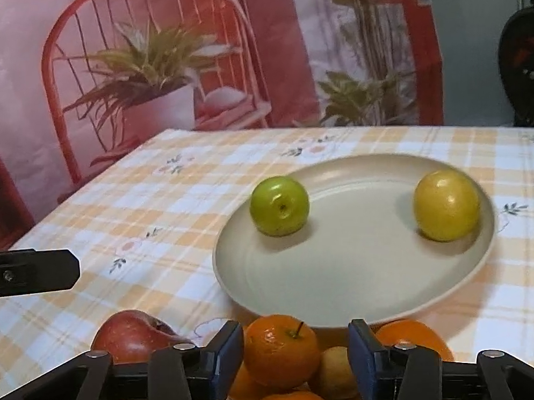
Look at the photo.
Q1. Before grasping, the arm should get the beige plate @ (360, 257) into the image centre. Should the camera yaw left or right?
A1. Right.

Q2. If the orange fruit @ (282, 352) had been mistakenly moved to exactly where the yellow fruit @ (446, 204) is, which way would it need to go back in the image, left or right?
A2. Left.

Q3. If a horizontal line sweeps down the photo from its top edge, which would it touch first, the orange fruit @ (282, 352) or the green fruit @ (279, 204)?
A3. The green fruit.

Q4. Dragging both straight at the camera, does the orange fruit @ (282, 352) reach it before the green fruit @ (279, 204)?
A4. Yes.

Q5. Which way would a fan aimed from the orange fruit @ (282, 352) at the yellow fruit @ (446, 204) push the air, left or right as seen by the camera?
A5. Right.

